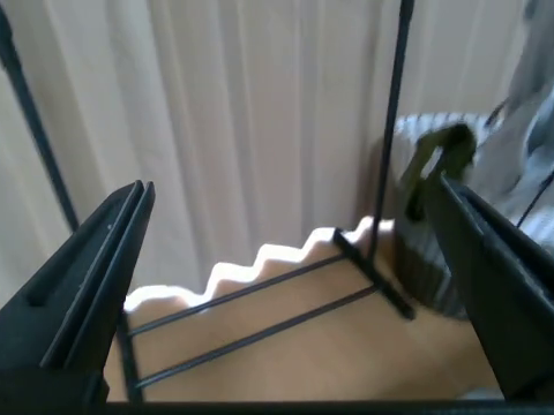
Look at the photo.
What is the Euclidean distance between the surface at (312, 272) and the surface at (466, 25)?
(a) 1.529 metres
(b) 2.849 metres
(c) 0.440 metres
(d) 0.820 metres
(d) 0.820 metres
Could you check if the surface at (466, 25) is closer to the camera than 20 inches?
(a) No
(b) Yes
(a) No
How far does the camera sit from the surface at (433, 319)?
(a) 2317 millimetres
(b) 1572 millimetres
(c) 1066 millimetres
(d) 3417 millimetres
(c) 1066 millimetres
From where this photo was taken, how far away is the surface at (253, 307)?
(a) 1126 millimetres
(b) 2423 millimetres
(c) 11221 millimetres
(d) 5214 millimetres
(a) 1126 millimetres
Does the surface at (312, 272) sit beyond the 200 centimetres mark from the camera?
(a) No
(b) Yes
(a) No
